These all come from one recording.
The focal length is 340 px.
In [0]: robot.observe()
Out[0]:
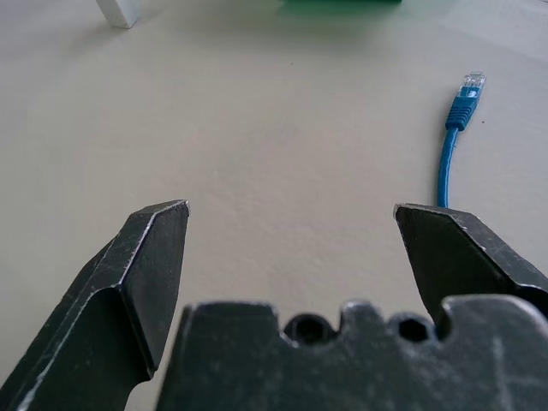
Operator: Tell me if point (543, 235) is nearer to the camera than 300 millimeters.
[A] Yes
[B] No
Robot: A
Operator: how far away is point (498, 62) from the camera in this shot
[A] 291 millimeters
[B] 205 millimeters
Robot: B
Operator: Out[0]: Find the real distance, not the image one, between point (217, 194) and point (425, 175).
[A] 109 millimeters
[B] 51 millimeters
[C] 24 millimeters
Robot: A
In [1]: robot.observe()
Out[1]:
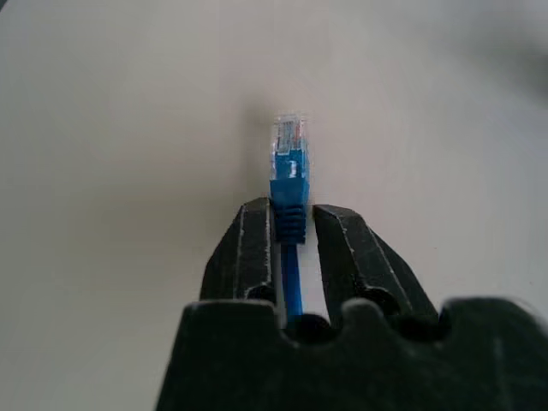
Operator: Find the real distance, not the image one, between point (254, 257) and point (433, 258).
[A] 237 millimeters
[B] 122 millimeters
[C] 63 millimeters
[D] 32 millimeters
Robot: C
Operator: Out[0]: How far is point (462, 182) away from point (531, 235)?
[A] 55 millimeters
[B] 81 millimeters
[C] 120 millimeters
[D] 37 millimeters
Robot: D
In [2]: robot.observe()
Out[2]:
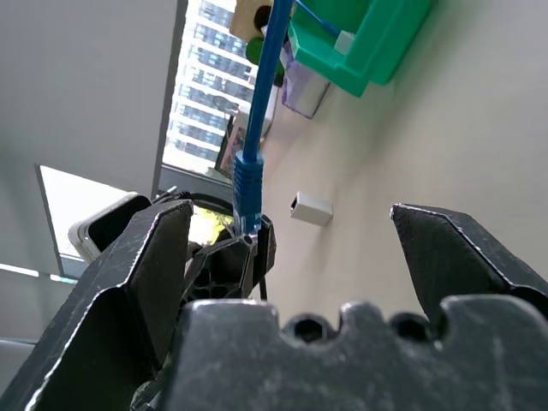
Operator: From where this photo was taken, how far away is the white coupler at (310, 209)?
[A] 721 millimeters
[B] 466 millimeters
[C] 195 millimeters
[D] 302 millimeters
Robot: D
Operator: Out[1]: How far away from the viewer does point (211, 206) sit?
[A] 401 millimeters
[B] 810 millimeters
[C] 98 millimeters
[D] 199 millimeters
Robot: C
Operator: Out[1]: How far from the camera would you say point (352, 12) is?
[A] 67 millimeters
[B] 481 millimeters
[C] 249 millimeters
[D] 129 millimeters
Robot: D
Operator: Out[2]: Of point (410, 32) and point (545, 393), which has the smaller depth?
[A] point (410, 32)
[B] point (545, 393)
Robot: B
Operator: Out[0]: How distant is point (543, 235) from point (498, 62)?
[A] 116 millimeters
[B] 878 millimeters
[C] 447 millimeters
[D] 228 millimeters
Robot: A
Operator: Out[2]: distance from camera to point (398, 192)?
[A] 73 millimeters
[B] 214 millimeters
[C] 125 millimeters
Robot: B
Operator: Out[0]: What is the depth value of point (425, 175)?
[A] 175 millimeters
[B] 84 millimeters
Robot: A
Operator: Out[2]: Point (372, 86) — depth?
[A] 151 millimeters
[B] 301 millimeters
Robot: B
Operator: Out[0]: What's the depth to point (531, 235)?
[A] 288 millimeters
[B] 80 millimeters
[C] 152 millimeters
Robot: C
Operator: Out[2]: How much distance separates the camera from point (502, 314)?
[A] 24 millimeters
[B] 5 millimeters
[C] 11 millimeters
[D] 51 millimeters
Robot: D
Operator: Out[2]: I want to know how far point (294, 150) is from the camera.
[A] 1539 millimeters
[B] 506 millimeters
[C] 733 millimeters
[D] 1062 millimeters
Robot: B
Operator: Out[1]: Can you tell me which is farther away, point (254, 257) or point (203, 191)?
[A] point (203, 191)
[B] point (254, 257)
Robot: A
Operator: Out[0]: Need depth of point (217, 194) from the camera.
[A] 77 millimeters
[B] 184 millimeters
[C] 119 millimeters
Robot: B
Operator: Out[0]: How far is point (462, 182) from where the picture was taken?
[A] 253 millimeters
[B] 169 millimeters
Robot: B
